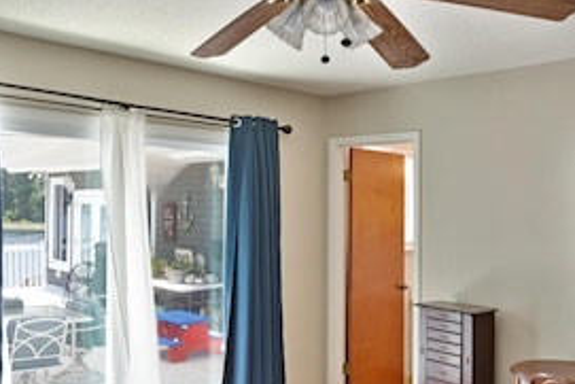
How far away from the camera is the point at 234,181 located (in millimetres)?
4097

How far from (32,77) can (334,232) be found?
240 cm

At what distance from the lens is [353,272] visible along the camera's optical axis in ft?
15.6

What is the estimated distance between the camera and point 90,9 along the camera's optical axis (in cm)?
276

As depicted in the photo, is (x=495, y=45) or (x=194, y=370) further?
(x=194, y=370)

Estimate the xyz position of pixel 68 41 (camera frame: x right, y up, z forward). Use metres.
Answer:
(-1.15, 0.79, 3.31)

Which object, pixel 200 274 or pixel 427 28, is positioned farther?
pixel 200 274

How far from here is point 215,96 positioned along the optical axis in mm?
4101

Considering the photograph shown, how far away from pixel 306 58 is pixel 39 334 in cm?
212

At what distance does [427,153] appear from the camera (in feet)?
13.6

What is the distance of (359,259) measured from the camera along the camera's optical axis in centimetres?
481

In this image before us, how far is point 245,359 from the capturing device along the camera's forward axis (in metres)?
4.04

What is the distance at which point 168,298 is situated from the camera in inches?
157

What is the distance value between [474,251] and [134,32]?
7.88 feet

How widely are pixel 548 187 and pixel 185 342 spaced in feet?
8.09

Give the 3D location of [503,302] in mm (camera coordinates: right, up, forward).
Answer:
(1323, -673, 3739)

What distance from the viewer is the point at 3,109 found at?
3197 millimetres

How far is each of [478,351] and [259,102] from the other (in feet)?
7.13

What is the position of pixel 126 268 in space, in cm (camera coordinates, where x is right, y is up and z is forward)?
(-92, -44, 357)

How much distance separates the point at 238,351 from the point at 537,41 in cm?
259

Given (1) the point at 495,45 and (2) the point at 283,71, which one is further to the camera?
(2) the point at 283,71

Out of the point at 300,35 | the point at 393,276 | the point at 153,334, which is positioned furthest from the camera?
the point at 393,276

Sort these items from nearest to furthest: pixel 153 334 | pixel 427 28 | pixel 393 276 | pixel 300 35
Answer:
1. pixel 300 35
2. pixel 427 28
3. pixel 153 334
4. pixel 393 276
